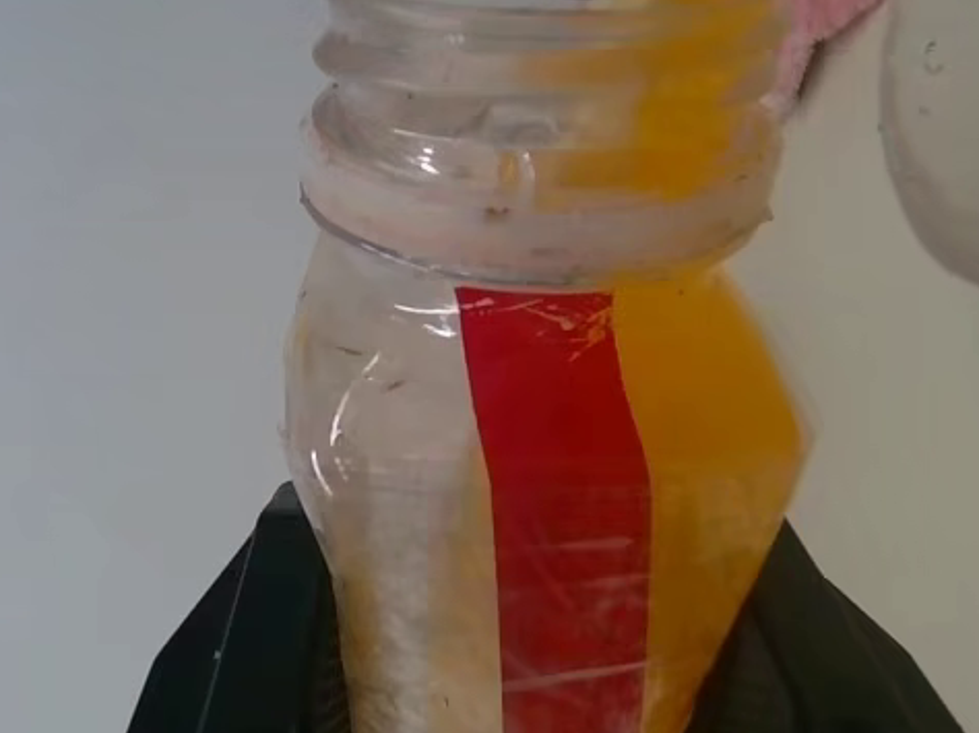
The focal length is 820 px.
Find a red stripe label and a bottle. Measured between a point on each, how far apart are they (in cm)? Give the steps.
Red stripe label: pixel (562, 511), depth: about 6.0 cm
Bottle: pixel (614, 506), depth: about 6.0 cm
Difference across the image: about 0.4 cm
Depth difference = 6.0 - 6.0 = 0.0 cm
Straight-line distance = sqrt(difference across the image^2 + depth difference^2) = sqrt(0.4^2 + 0.0^2) = 0.4 cm
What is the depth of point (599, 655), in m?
0.065
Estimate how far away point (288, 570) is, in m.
0.069
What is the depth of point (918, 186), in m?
0.358
